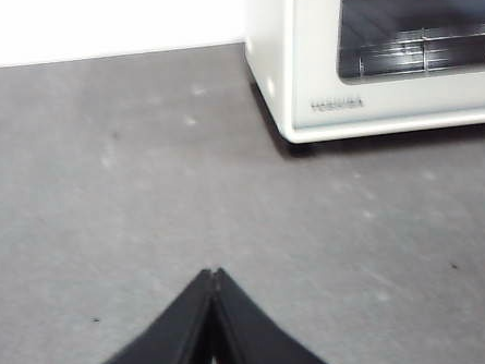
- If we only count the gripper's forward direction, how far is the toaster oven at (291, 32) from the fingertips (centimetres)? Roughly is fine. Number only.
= 26
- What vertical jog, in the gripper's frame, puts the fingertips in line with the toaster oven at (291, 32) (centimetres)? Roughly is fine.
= 5 up
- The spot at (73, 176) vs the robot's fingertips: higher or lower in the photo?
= Higher.
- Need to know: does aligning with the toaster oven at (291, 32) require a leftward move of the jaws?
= No.
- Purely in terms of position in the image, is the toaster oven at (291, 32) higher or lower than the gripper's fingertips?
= Higher.
